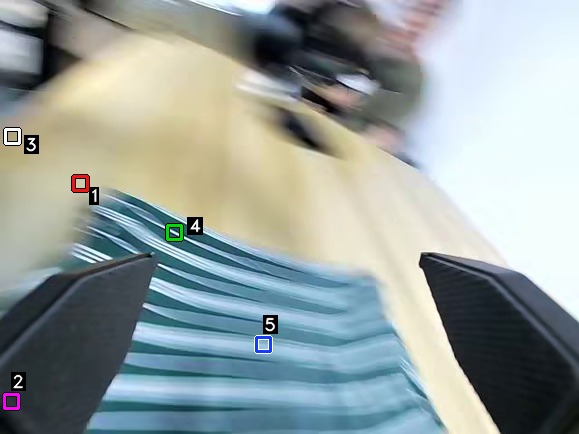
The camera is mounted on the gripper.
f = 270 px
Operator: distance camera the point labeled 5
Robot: about 226 millimeters
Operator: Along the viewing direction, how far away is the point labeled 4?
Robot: about 258 millimeters
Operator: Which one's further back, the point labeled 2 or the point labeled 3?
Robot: the point labeled 3
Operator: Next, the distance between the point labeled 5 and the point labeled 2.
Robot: about 195 millimeters
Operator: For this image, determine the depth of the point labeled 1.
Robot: about 248 millimeters
